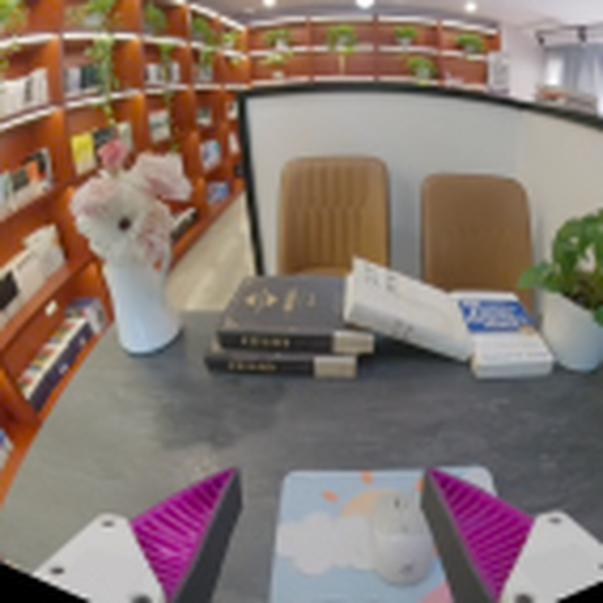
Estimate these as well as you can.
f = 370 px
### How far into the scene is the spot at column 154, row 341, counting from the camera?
0.63 meters

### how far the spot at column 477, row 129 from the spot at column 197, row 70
2.83 meters

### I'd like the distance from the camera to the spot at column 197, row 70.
2.93 meters

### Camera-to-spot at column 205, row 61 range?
3.04 meters

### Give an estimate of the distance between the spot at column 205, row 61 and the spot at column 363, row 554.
3.95 meters

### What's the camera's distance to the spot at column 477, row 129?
1.25 meters

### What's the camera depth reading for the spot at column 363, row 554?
0.31 meters

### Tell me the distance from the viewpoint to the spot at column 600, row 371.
0.49 meters

